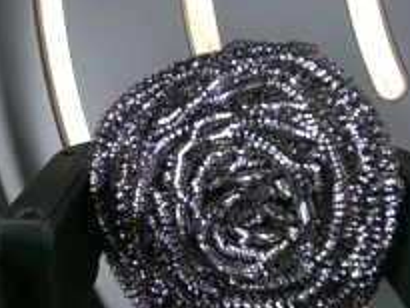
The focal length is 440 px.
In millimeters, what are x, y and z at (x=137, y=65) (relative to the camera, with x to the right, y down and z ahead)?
(-18, -24, 116)

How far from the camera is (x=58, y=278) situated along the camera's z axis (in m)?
0.065

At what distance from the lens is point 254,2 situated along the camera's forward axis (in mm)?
111

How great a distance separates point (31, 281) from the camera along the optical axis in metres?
0.064

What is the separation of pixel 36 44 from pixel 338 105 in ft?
0.290

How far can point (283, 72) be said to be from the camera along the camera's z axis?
64 mm

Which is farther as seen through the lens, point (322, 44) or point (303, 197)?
point (322, 44)

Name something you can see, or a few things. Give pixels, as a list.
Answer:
- round steel wire scrubber (247, 199)

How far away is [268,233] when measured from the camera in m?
0.063

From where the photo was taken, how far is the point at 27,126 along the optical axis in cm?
12.0

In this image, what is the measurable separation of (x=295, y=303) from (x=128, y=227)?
0.027 metres

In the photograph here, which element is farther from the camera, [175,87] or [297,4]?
[297,4]

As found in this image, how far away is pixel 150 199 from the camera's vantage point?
0.065 m

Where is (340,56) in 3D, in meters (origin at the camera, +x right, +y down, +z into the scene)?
(0.034, -0.024, 0.109)

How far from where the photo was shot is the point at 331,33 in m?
0.109
